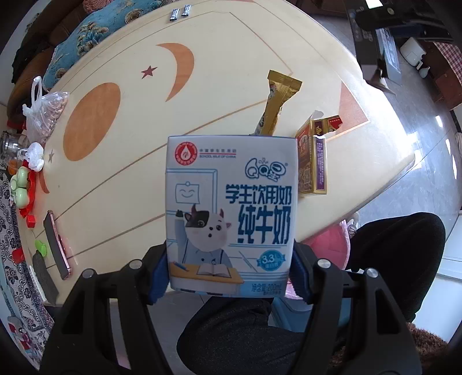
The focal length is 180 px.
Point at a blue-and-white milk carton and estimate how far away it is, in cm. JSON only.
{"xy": [231, 213], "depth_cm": 8.0}
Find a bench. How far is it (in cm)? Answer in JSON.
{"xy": [121, 202], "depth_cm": 25.6}
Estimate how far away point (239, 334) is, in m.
0.25
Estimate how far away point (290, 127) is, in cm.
25.1
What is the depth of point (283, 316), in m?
0.46
